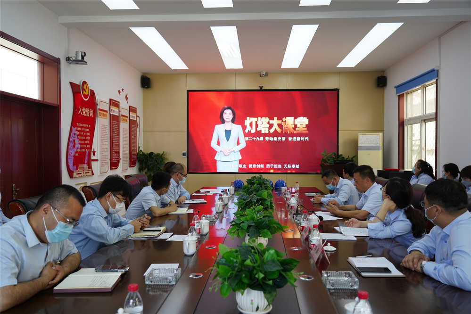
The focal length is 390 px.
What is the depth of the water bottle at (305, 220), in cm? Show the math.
Edges: (302, 211), (302, 231)
Real span ≈ 14.9 cm
Span in pixels = 231 − 211 = 20 px
Distance = focal length × real span ÷ span in pixels = 390 × 14.9 ÷ 20 = 290.6 cm
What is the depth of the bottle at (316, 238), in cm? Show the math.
Edges: (313, 224), (313, 249)
Real span ≈ 14.5 cm
Span in pixels = 249 − 224 = 25 px
Distance = focal length × real span ÷ span in pixels = 390 × 14.5 ÷ 25 = 226.2 cm
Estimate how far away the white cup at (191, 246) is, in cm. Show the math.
Edges: (190, 235), (190, 256)
Real span ≈ 12.4 cm
Span in pixels = 256 − 235 = 21 px
Distance = focal length × real span ÷ span in pixels = 390 × 12.4 ÷ 21 = 230.3 cm
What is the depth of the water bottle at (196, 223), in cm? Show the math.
Edges: (196, 214), (197, 233)
Real span ≈ 13.7 cm
Span in pixels = √((197 − 196)² + (233 − 214)²) = 19 px
Distance = focal length × real span ÷ span in pixels = 390 × 13.7 ÷ 19 = 281.2 cm
